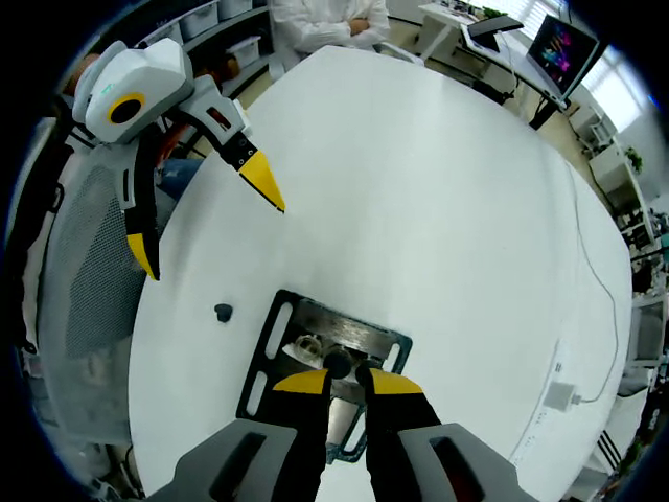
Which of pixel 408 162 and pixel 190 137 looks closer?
pixel 408 162

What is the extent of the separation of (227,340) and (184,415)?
0.132m

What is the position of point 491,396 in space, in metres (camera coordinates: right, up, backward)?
(0.177, -0.159, -0.188)

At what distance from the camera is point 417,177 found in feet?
0.779

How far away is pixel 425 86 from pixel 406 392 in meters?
0.448

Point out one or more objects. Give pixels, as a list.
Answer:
- dark rubber stopper (337, 362)

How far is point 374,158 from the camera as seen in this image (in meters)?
0.240

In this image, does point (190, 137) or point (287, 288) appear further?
point (190, 137)

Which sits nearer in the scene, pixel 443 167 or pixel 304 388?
pixel 304 388

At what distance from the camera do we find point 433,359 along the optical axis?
197mm

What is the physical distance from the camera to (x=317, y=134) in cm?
24.5

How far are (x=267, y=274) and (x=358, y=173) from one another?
0.147m

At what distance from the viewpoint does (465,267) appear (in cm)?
21.8

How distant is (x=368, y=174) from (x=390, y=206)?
46 millimetres

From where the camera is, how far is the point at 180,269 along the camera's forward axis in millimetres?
203

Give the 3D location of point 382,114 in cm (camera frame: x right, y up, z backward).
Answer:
(5.3, 21.2, -25.8)

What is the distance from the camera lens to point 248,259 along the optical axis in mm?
209

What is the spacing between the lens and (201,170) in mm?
230
